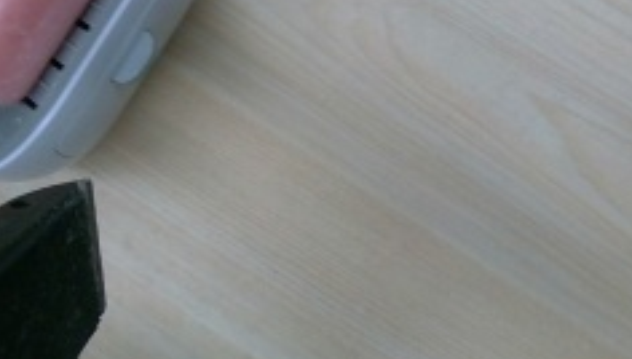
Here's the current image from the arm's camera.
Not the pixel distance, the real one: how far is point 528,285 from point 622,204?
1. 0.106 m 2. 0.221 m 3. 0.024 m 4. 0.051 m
4. 0.051 m
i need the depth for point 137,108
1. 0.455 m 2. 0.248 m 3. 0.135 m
2. 0.248 m
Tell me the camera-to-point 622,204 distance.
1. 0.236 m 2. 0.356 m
1. 0.236 m
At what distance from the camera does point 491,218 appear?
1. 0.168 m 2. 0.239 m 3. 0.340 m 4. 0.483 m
2. 0.239 m
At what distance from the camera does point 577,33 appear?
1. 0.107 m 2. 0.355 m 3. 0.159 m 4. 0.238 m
4. 0.238 m
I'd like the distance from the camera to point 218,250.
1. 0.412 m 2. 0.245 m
2. 0.245 m
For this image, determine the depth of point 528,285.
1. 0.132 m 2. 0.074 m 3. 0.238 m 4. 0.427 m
3. 0.238 m
